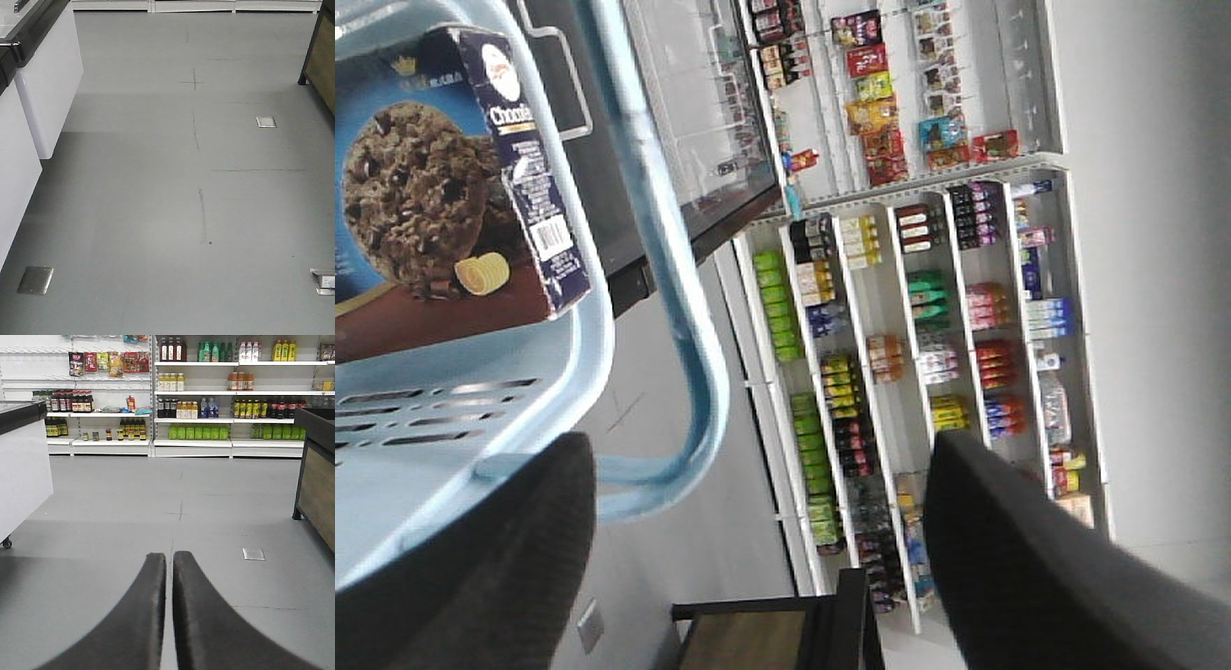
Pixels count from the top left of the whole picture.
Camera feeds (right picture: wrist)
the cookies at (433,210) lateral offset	133 mm left
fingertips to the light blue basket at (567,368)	220 mm
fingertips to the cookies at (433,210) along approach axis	180 mm
